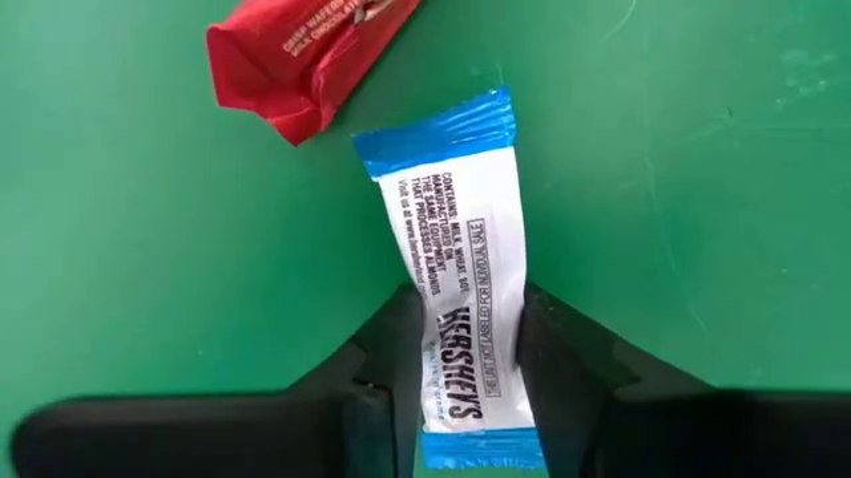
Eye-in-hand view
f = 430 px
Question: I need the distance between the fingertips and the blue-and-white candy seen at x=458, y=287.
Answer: 1.9 centimeters.

